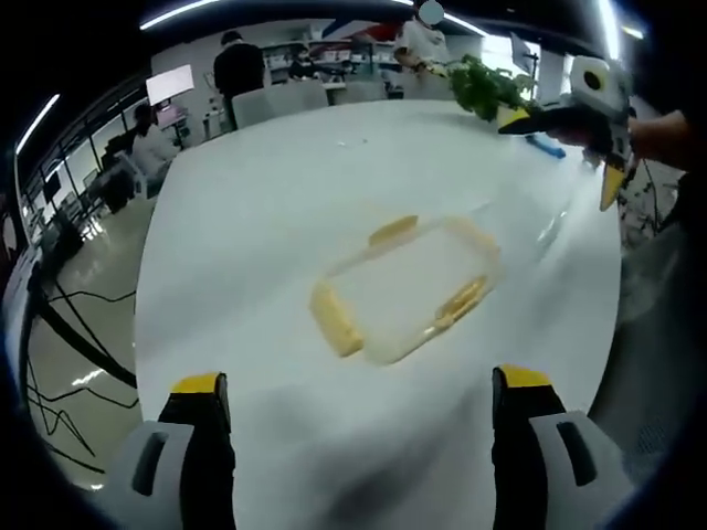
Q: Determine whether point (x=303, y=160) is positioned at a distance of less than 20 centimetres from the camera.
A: no
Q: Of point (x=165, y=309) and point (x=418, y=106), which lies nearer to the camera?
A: point (x=165, y=309)
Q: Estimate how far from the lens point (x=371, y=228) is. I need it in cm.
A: 27.2 centimetres
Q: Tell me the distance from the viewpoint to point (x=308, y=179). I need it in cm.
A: 36.5 centimetres
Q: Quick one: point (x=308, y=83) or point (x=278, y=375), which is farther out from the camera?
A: point (x=308, y=83)
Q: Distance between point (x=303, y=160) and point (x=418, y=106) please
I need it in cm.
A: 82.7 centimetres
